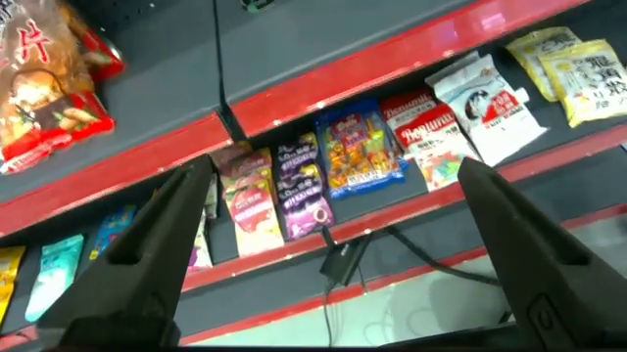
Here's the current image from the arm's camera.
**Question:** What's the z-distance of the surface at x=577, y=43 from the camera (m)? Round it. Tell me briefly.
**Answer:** Seen from the camera, the surface at x=577, y=43 lies at a depth of 0.68 meters.

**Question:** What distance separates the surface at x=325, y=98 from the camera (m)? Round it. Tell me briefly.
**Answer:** The surface at x=325, y=98 is at a depth of 0.35 meters.

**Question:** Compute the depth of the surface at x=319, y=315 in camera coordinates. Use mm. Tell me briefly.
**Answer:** The distance between the lens and the surface at x=319, y=315 is 1050 millimeters.

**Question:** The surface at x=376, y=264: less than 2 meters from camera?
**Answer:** yes

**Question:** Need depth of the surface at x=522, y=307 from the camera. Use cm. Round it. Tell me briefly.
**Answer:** Along the camera's viewing axis, the surface at x=522, y=307 is 9 centimeters out.

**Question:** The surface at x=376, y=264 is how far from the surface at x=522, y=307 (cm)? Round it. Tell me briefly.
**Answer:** The distance separating the surface at x=522, y=307 and the surface at x=376, y=264 is roughly 99 centimeters.

